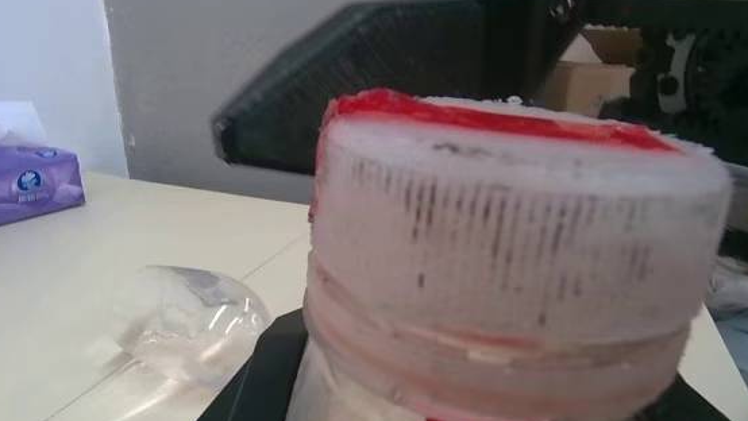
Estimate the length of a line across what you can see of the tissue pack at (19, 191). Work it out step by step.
Real size ≈ 7.5 cm
Endpoints: (9, 146), (25, 217)
Apparent size = sqrt((25 - 9)^2 + (217 - 146)^2) = 73 px
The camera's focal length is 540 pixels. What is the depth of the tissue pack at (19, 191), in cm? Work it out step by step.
Depth = focal length * real size / apparent size = 540 * 7.5 / 73 = 55.5 cm
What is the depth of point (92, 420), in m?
0.29
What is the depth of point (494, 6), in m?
0.10
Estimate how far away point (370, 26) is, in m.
0.08
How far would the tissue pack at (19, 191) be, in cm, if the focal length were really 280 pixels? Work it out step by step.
Depth = focal length * real size / apparent size = 280 * 7.5 / 73 = 28.8 cm
